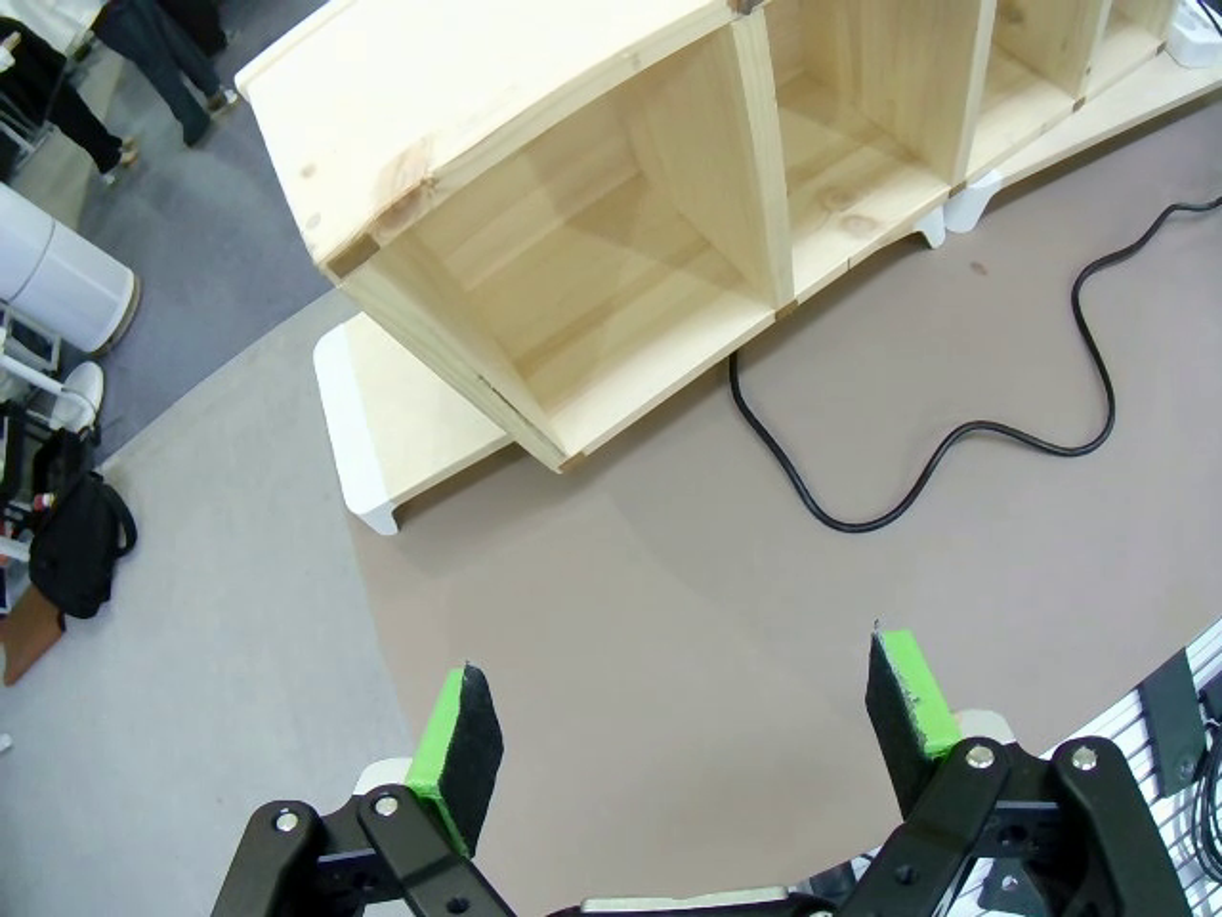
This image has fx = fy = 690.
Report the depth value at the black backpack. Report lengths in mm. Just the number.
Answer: 1675
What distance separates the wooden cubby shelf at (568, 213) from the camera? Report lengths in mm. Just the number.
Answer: 558
